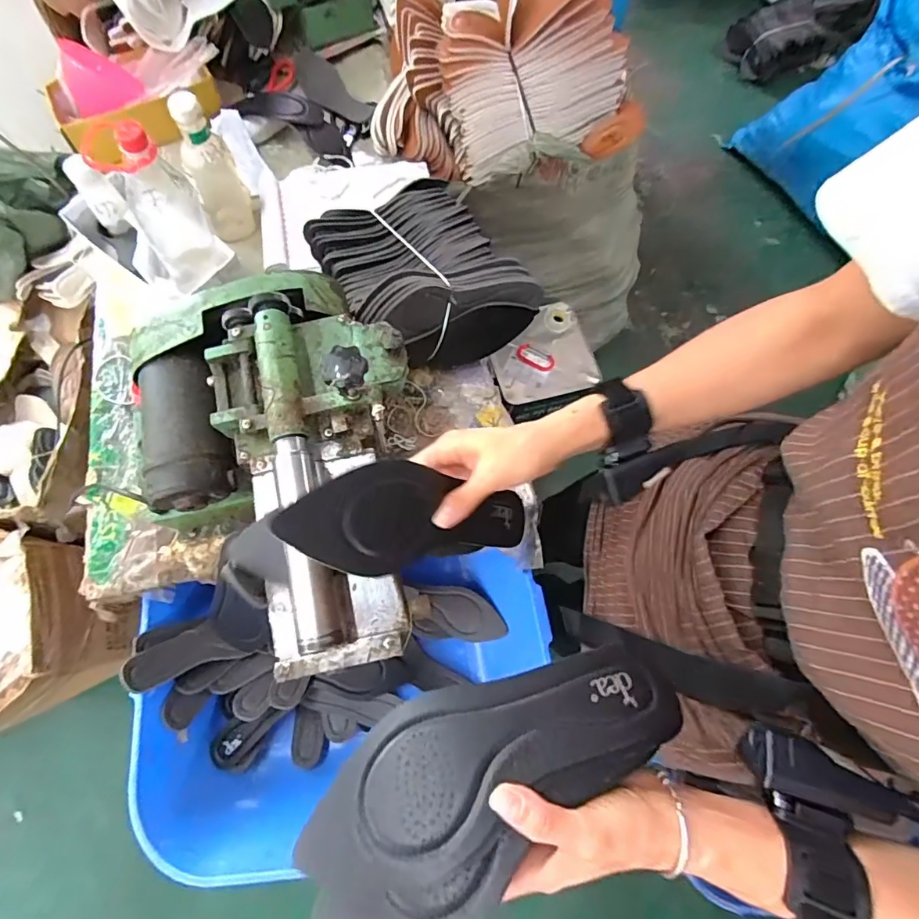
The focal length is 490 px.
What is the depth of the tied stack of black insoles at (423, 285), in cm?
72.6
